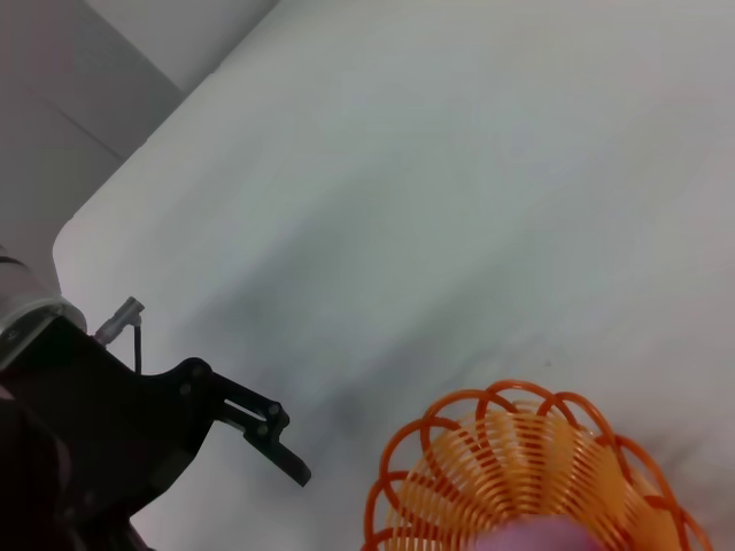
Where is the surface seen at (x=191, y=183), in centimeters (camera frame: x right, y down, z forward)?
(-16.0, -8.2, 60.8)

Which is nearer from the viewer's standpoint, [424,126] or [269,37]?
[424,126]

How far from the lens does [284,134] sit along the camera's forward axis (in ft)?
1.850

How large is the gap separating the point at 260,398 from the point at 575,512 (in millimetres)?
141

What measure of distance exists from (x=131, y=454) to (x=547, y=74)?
317mm

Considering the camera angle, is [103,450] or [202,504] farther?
[202,504]

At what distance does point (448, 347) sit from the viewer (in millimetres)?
366

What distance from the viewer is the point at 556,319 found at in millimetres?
338

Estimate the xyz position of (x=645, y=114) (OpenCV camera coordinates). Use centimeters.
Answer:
(14.3, -8.6, 37.1)

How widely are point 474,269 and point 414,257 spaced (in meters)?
0.045

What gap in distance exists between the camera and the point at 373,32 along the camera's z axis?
1.853 feet

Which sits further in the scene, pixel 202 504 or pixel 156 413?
pixel 202 504

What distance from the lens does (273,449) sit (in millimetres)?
305

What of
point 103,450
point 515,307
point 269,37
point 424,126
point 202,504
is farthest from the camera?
point 269,37

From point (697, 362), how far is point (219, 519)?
264mm

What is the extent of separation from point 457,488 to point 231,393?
108 millimetres

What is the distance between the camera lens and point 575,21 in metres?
0.438

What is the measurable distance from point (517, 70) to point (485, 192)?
94 mm

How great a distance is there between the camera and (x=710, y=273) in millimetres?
307

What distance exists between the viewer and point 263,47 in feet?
2.173

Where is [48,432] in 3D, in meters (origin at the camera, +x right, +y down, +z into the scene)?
(-0.143, 0.068, 0.308)

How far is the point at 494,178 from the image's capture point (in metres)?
0.408

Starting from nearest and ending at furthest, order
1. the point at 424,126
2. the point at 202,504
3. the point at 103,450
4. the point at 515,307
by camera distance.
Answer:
the point at 103,450 → the point at 515,307 → the point at 202,504 → the point at 424,126
